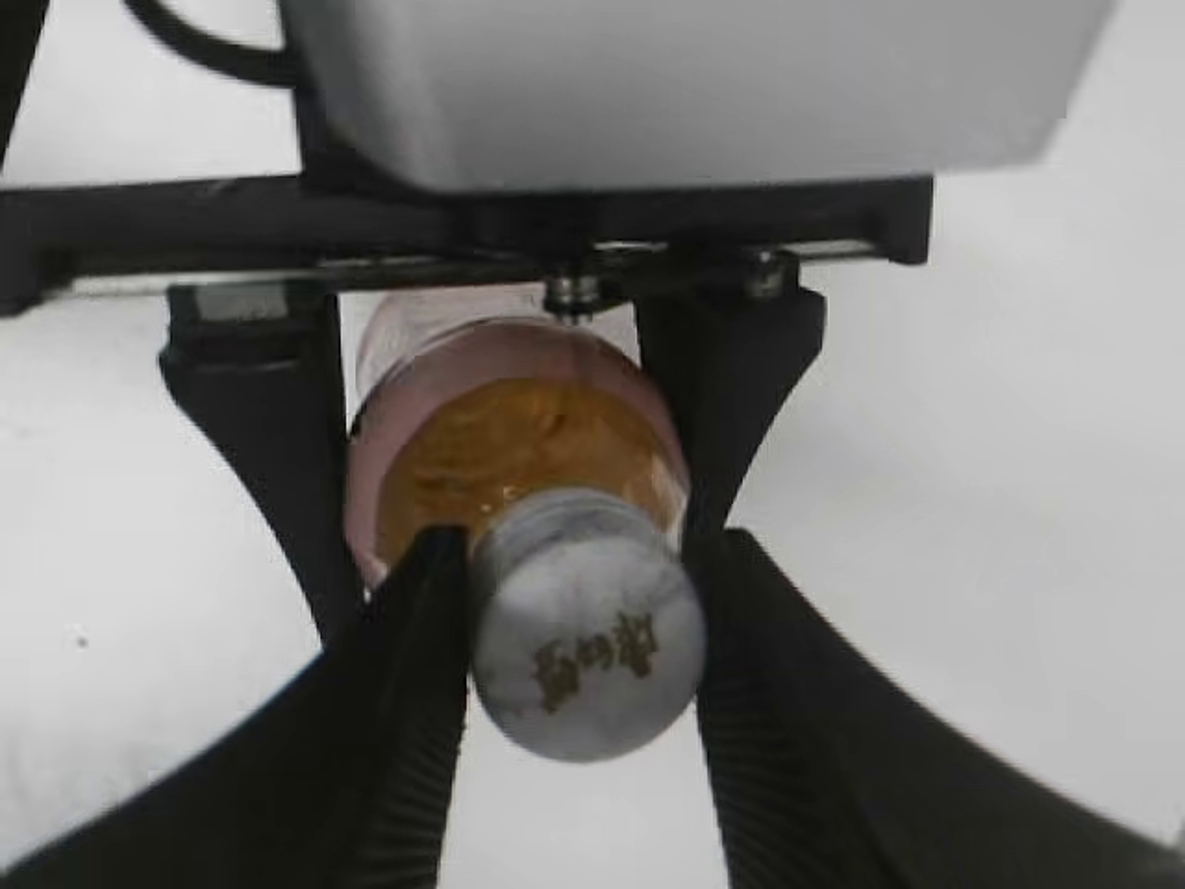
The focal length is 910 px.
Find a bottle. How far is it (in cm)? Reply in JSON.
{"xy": [508, 425], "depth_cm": 13.7}
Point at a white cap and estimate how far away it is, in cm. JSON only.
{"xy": [589, 639], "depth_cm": 10.1}
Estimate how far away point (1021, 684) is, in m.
0.391
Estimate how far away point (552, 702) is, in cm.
10.1
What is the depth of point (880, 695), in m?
0.080
